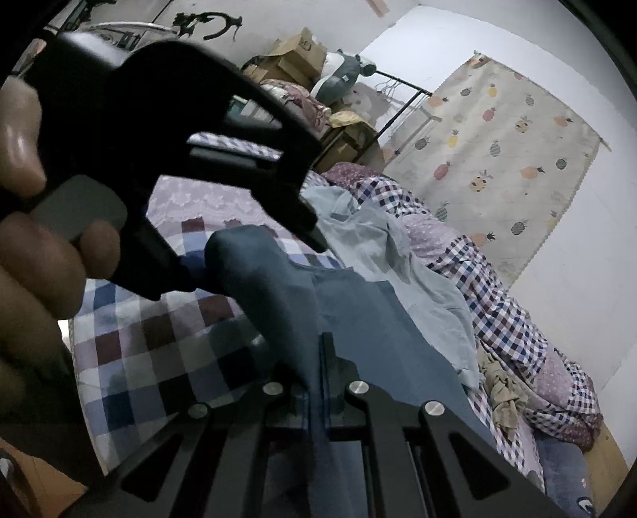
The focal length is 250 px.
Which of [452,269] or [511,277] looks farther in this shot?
[511,277]

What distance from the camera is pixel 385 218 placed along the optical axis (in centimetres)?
66.7

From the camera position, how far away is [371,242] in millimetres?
550

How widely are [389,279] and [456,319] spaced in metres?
0.22

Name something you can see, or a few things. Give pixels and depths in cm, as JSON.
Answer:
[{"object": "grey plush toy", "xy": [342, 74], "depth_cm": 120.9}, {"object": "black metal rack", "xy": [401, 117], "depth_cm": 143.1}]

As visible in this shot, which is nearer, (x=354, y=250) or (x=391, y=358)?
(x=391, y=358)

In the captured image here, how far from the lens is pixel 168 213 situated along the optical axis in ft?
0.72

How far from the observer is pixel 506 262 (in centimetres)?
108.3

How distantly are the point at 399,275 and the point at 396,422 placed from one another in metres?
0.60

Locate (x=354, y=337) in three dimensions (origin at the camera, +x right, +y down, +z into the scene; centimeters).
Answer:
(4.0, 5.8, 23.2)

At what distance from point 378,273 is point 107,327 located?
18.00 inches

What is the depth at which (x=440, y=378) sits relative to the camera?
0.29 meters

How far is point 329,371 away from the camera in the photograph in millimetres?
91

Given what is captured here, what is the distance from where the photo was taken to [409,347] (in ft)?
1.00

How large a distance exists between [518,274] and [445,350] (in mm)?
1092

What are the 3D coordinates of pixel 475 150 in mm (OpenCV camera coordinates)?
(1027, -803, 1152)

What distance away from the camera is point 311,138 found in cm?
8.9

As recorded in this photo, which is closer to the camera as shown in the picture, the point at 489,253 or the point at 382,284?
the point at 382,284
